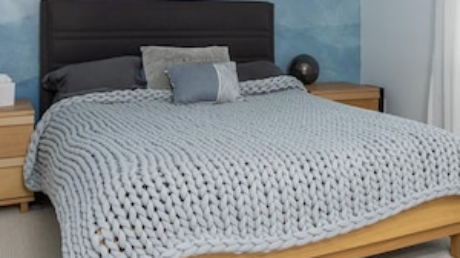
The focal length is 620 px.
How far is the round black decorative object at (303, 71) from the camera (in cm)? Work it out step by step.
Edges: (291, 59), (318, 78)
Actual size ≈ 26.4 cm
Size in pixels = √((318 − 291)² + (78 − 59)²) = 33 px
Distance from the camera = focal length × actual size / size in pixels = 620 × 26.4 / 33 = 496.0 cm
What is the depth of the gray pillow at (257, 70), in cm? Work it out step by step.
Edges: (238, 77), (283, 72)
Actual size ≈ 33.6 cm
Size in pixels = √((283 − 238)² + (77 − 72)²) = 45 px
Distance from the camera = focal length × actual size / size in pixels = 620 × 33.6 / 45 = 462.9 cm
